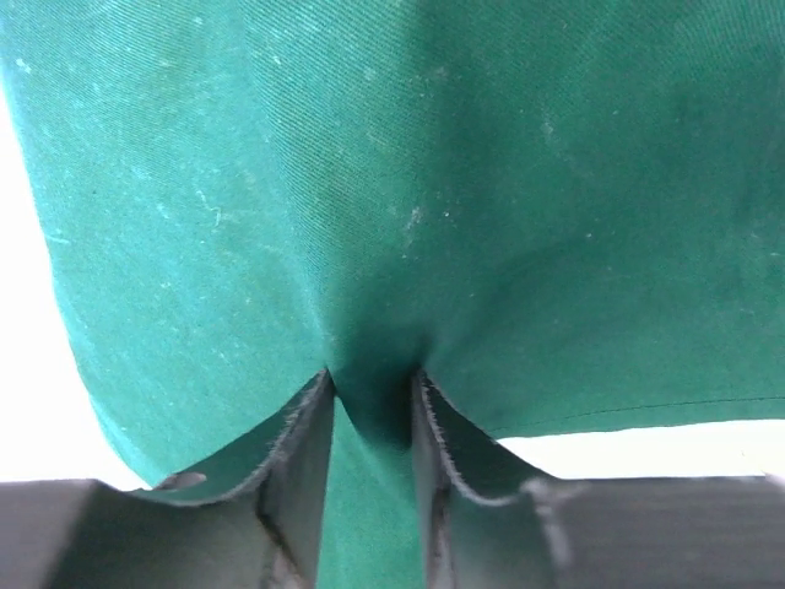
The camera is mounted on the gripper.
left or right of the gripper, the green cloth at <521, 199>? right
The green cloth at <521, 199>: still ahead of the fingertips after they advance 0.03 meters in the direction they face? no
